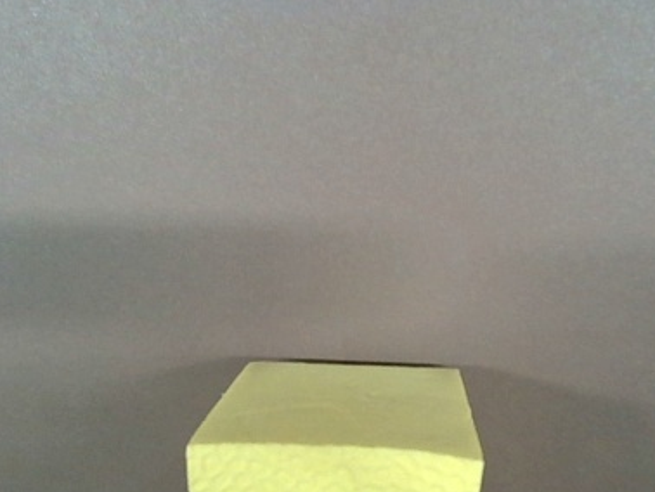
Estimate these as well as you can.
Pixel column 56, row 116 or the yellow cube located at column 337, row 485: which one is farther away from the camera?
pixel column 56, row 116
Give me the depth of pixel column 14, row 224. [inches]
8.3
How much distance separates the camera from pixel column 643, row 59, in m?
0.174
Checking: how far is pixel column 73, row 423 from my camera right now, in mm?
218
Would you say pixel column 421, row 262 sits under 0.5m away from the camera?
Yes.
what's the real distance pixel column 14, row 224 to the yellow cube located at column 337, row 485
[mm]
139
